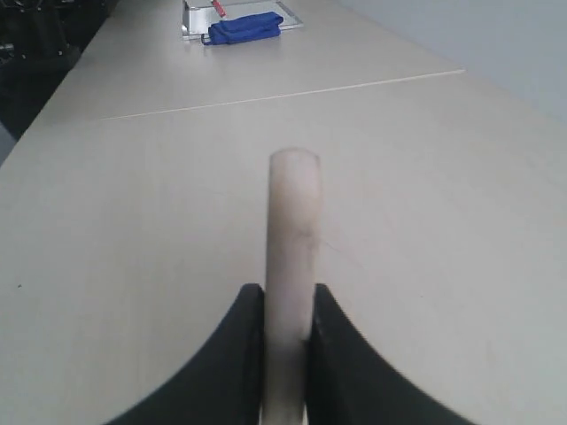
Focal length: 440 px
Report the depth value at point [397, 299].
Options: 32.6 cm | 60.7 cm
32.6 cm

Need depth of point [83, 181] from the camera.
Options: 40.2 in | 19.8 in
19.8 in

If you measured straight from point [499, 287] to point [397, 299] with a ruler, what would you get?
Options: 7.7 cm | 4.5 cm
7.7 cm

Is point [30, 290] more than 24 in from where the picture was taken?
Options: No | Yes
No

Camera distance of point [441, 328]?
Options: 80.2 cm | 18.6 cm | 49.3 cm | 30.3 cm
30.3 cm

